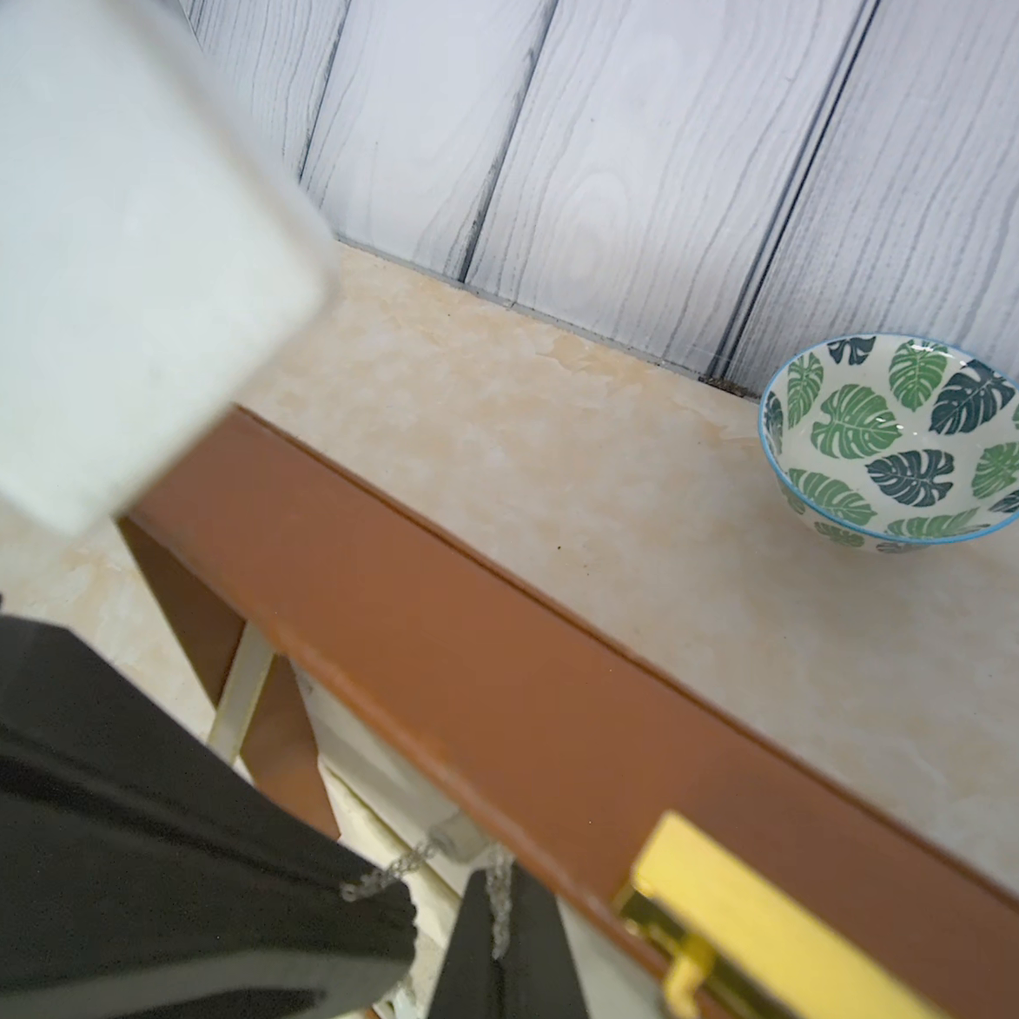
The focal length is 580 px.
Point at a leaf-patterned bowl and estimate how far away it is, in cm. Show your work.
Pixel: (906, 440)
Edge pixels: (885, 335), (925, 545)
Span in the image = √((925 - 885)² + (545 - 335)²) = 214 px
Real span ≈ 10.2 cm
Depth = focal length · real span / span in the image = 580 · 10.2 / 214 = 27.6 cm
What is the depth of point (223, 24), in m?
0.471
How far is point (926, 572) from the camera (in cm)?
28.8
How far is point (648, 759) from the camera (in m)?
0.069
